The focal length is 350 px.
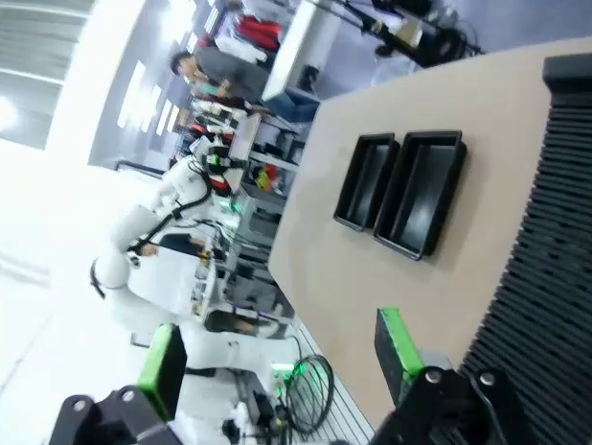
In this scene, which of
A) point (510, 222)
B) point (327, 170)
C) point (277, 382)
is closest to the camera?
point (510, 222)

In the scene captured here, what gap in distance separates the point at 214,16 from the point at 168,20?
1821 millimetres

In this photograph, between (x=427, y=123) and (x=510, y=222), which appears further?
(x=427, y=123)

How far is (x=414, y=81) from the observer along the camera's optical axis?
2.045ft

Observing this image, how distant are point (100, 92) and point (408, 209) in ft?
14.49

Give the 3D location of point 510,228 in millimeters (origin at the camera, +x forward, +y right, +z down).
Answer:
(352, 250, 6)

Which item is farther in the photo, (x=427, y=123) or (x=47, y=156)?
(x=47, y=156)

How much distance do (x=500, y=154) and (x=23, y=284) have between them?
5248 millimetres

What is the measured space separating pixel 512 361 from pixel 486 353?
0.118ft

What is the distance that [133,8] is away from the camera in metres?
3.51

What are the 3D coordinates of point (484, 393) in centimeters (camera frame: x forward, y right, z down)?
(8.3, 5.6, 5.0)

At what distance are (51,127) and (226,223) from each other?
10.076ft

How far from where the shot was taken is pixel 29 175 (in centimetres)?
362.5

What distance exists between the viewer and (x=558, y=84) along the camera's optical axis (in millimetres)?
275

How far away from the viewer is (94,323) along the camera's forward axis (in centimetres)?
365.7

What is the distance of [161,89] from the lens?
6027 millimetres

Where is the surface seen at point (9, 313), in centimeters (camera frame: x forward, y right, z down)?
(293.2, -333.8, 101.8)

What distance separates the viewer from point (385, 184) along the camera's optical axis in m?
0.61

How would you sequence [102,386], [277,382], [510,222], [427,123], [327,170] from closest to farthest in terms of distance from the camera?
[510,222]
[427,123]
[327,170]
[277,382]
[102,386]

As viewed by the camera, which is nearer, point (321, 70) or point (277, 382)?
point (277, 382)

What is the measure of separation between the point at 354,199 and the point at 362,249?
0.396 ft

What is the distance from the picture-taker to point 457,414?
0.09m

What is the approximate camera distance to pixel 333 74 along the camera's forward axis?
3.50 m
